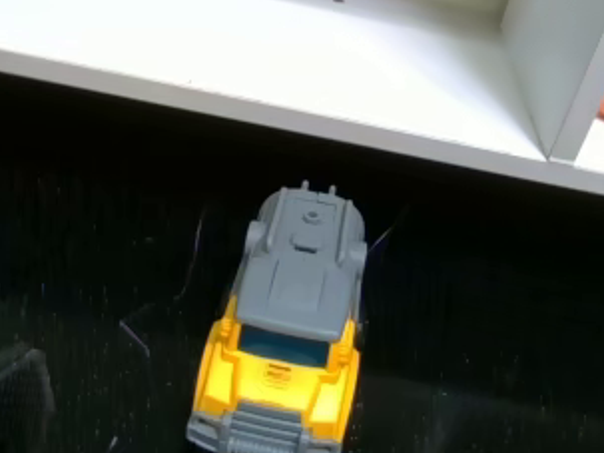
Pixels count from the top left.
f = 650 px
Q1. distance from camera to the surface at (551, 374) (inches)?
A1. The camera is separated from the surface at (551, 374) by 12.5 inches.

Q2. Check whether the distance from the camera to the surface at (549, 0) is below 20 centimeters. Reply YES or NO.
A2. NO.

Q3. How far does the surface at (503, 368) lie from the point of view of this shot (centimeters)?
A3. The distance between the lens and the surface at (503, 368) is 31.5 centimeters.

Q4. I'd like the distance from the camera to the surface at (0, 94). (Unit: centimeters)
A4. In this image, the depth of the surface at (0, 94) is roughly 44.2 centimeters.

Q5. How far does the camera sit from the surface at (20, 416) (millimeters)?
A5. The camera is separated from the surface at (20, 416) by 95 millimeters.

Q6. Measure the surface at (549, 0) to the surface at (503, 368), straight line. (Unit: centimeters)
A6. The direct distance between the surface at (549, 0) and the surface at (503, 368) works out to 19.3 centimeters.

